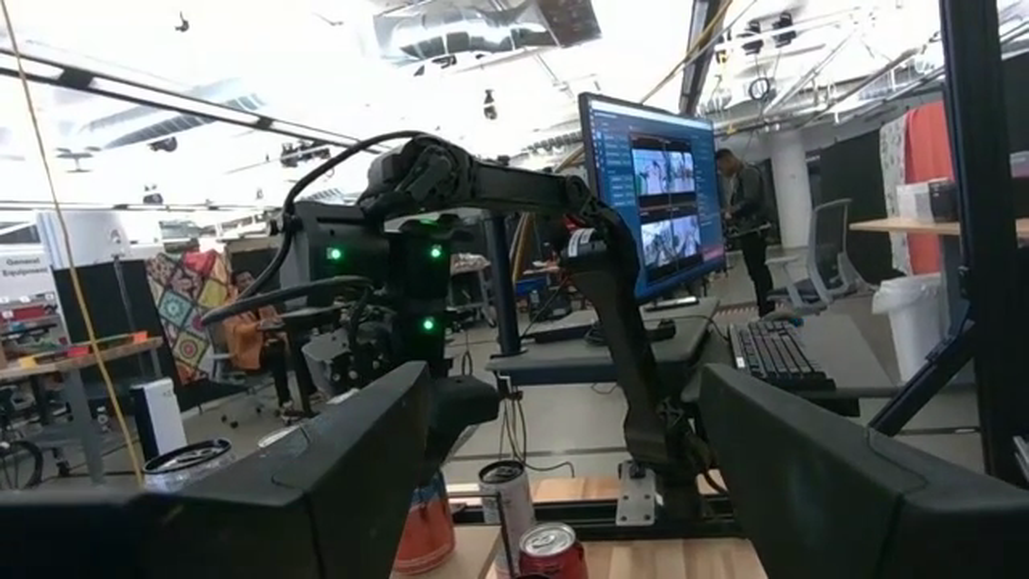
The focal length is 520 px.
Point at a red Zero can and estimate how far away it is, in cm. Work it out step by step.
Pixel: (541, 554)
Edges: (521, 550), (582, 550)
Span in the image = 582 - 521 = 61 px
Real span ≈ 5.7 cm
Depth = focal length * real span / span in the image = 520 * 5.7 / 61 = 48.6 cm
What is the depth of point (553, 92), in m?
4.898
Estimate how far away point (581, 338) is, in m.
1.266
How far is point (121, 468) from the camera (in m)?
3.629
